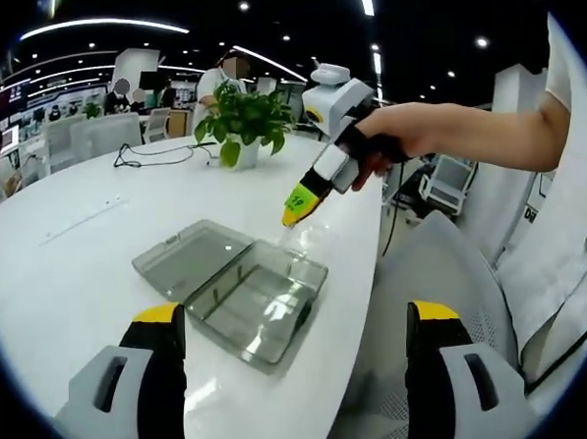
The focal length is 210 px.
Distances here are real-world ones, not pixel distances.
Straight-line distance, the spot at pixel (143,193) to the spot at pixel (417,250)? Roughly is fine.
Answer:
0.63 m
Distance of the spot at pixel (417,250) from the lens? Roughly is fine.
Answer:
0.30 m
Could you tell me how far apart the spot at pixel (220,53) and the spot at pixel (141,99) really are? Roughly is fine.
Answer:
2.69 m
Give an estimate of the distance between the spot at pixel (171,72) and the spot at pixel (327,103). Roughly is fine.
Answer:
6.13 m
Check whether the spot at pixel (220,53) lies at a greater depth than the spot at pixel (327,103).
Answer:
yes
